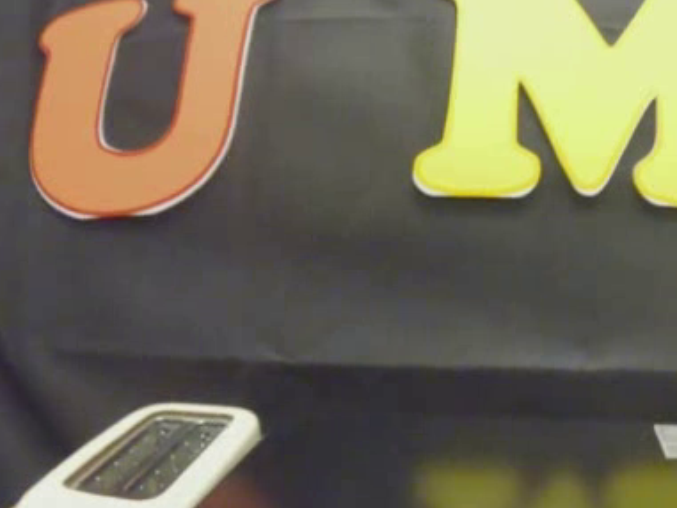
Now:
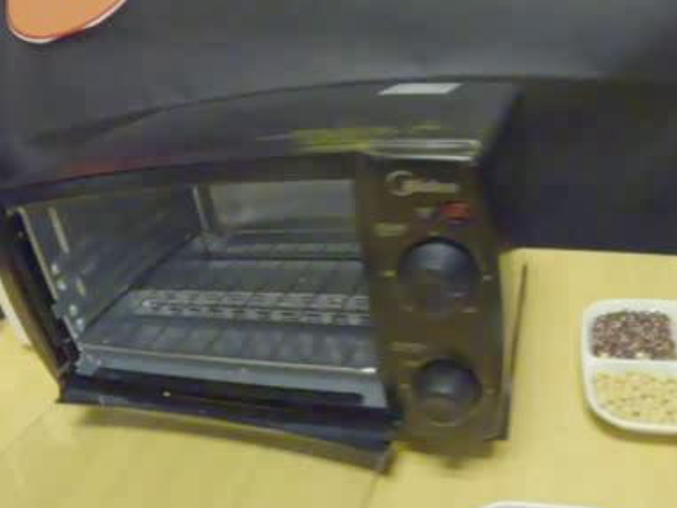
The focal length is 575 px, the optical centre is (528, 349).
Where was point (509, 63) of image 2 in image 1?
out of view
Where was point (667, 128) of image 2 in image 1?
out of view
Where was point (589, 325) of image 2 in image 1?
out of view
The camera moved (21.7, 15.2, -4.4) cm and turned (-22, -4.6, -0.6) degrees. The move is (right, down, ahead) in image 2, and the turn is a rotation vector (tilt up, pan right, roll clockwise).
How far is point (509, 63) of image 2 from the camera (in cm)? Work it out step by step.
Same point in image 1: out of view, so can't triangulate
Depth by eye ~ 55.1 cm
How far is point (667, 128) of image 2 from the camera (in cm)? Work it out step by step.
Same point in image 1: out of view, so can't triangulate
Depth by eye ~ 58.9 cm
